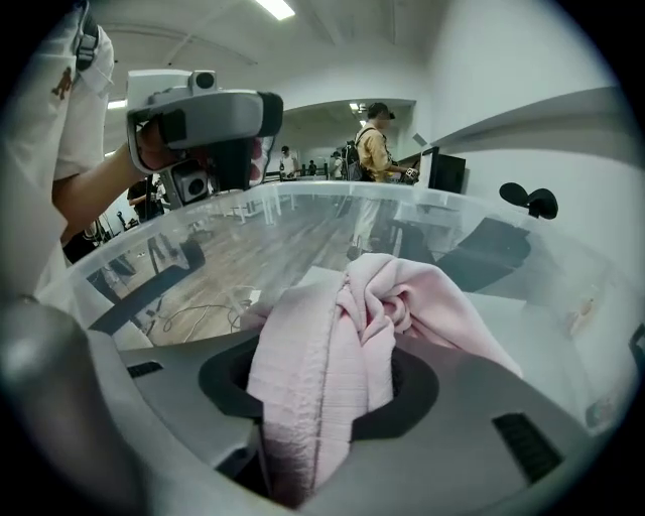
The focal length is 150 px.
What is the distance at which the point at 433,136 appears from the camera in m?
1.379

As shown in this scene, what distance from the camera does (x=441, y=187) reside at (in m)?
1.086

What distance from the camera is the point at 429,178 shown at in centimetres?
85.0
